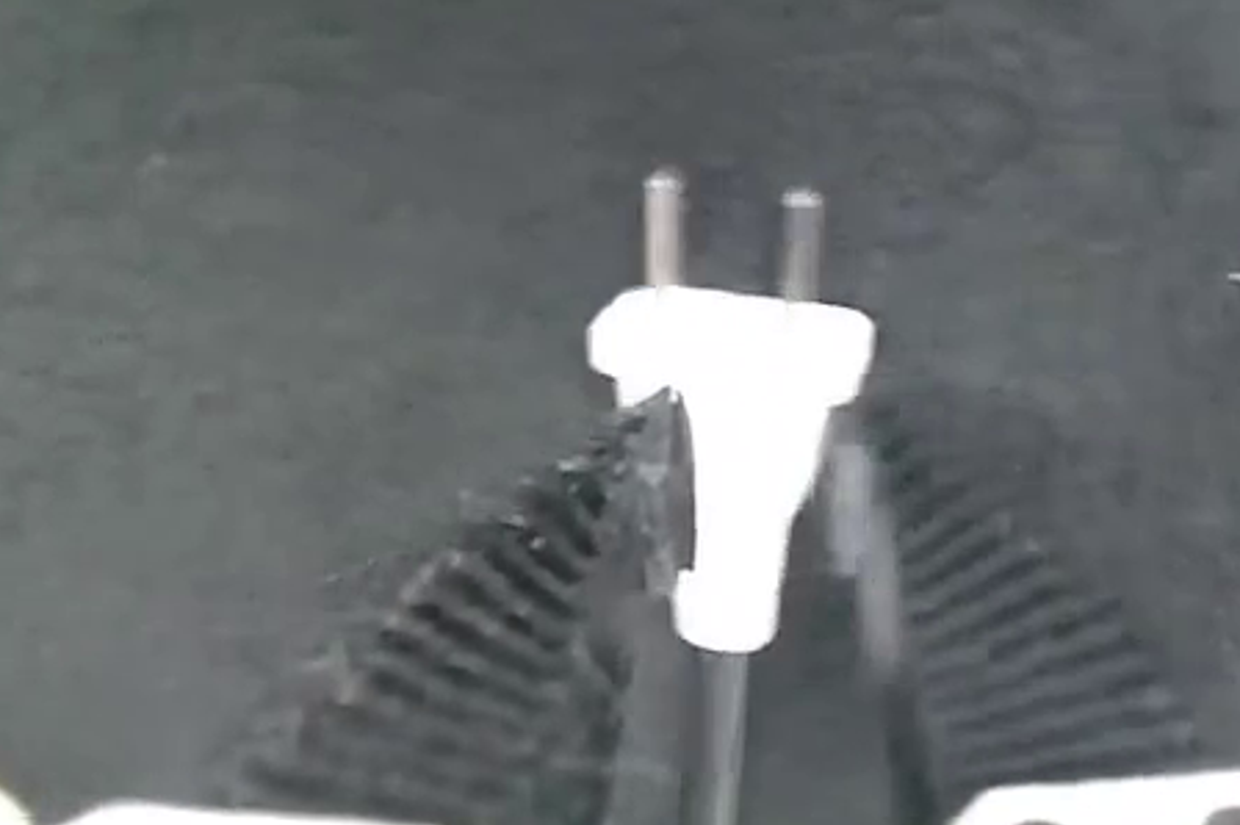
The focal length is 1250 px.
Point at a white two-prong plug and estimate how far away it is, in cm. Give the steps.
Pixel: (759, 366)
Endpoints: (590, 360), (822, 443)
Size in pixels = sqrt((822 - 590)^2 + (443 - 360)^2) = 246 px
Real size ≈ 2.5 cm
Distance from the camera = focal length * real size / size in pixels = 1250 * 2.5 / 246 = 12.7 cm
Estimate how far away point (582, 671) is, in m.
0.094
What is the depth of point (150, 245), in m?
0.122
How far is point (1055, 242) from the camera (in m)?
0.124
